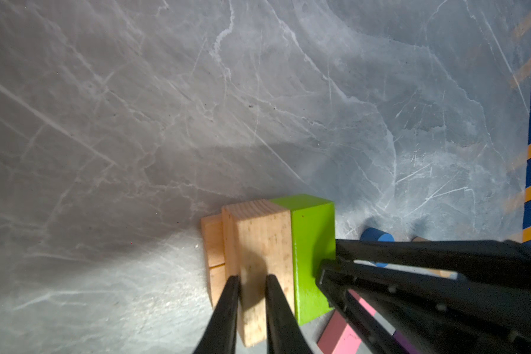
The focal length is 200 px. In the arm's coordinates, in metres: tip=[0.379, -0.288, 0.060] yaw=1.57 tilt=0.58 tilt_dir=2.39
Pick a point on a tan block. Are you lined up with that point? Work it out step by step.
Tan block: at (257, 223)
Where the gripper would land: (251, 288)
Gap right in the picture ≈ 0.003 m
Gap up in the picture ≈ 0.029 m
Picture right, in the arm's axes = (cos(yaw), sin(yaw)) = (cos(1.57), sin(1.57)) = (0.001, 1.000)
Picture up, in the arm's axes = (-sin(yaw), cos(yaw)) = (-1.000, 0.001)
Move = gap right · picture right + gap up · picture up = 0.003 · (0.001, 1.000) + 0.029 · (-1.000, 0.001) = (-0.029, 0.003) m
Target = tip + move = (0.379, -0.288) + (-0.029, 0.003) = (0.350, -0.285) m
Distance to move = √((-0.029)² + 0.003²) = 0.029 m
Lined up (within 0.02 m)? 0.029 ≥ 0.02, so no
